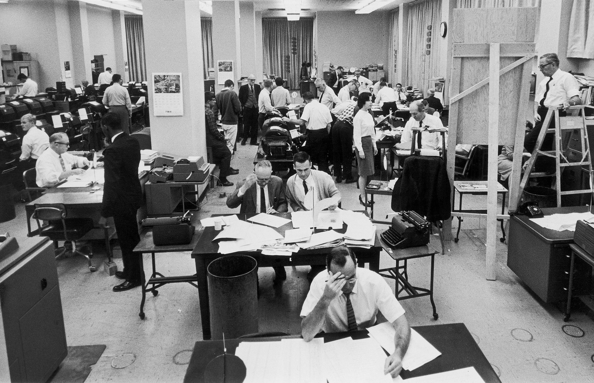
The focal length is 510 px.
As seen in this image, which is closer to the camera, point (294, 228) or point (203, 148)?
point (294, 228)

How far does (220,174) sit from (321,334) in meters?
6.19

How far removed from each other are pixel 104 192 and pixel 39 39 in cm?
1392

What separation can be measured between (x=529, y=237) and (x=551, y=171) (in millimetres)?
2460

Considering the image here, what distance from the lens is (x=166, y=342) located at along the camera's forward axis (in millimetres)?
3988

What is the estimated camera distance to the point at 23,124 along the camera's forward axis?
23.0 feet

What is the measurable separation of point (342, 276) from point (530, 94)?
6.84 meters

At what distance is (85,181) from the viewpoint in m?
5.96

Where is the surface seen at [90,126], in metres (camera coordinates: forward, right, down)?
(10.31, -4.22, -1.33)

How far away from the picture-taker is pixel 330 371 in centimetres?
230

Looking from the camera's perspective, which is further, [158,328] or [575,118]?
[575,118]

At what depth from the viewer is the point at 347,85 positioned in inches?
448

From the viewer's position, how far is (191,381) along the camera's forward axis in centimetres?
227

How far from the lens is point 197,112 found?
743 cm

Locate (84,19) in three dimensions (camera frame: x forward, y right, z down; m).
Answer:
(17.08, -7.19, -5.81)

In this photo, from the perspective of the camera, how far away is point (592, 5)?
23.9 ft

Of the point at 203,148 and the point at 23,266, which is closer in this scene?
the point at 23,266

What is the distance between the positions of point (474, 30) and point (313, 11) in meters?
17.8

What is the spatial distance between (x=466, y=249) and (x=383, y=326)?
341 centimetres

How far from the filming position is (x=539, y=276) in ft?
14.4

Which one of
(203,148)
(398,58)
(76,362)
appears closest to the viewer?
(76,362)

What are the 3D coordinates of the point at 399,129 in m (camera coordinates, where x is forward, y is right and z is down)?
(9.20, 1.86, -1.13)

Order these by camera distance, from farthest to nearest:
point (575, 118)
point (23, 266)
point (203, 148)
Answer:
1. point (203, 148)
2. point (575, 118)
3. point (23, 266)
